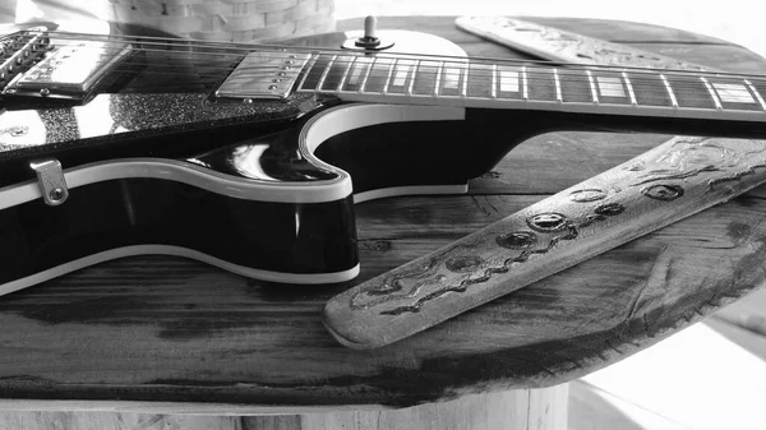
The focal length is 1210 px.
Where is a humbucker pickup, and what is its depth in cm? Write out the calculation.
Location: (263, 75)
Opposite edges: (215, 93), (310, 56)
Apparent span = √((310 - 215)² + (93 - 56)²) = 102 px
Actual span ≈ 4.6 cm
Distance from the camera = focal length · actual span / apparent span = 1210 · 4.6 / 102 = 54.6 cm
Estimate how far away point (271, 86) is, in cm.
52.9
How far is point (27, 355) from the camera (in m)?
0.448
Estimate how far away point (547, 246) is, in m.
0.477
